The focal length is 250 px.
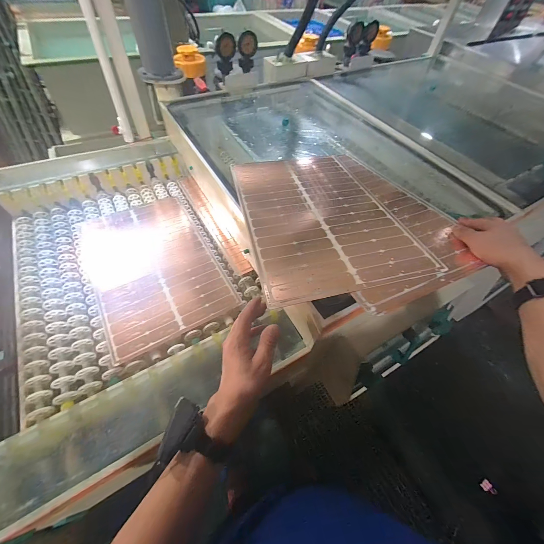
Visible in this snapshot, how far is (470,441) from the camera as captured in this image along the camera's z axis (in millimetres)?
1217

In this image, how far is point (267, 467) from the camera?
108.2cm

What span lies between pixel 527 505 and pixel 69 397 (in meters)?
1.691

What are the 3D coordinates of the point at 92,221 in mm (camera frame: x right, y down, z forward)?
(-536, -149, 753)

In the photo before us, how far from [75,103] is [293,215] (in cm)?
209.7

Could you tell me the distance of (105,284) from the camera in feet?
2.152

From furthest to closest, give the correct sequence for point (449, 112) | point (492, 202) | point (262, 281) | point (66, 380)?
point (449, 112)
point (492, 202)
point (66, 380)
point (262, 281)

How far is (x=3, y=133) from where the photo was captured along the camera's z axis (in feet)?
5.746

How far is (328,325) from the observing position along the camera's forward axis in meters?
0.444

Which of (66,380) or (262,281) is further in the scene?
(66,380)

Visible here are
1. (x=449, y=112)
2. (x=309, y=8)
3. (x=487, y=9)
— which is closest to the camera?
(x=309, y=8)

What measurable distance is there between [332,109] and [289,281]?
33.72 inches

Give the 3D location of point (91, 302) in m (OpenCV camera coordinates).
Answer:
(-0.454, 0.077, 0.633)

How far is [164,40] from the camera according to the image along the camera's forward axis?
82.5 cm

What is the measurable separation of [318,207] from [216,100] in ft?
2.297

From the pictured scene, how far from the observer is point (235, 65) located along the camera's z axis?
973 millimetres

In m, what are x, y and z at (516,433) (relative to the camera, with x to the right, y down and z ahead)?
(1.068, 0.706, 1.101)

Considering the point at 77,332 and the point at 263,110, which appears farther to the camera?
the point at 263,110

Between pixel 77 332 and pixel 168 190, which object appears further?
pixel 168 190

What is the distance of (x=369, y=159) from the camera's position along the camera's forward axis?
3.058 ft

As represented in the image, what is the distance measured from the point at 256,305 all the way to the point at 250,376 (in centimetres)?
10.3

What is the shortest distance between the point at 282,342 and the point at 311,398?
0.409 m

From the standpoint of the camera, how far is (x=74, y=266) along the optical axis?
694mm
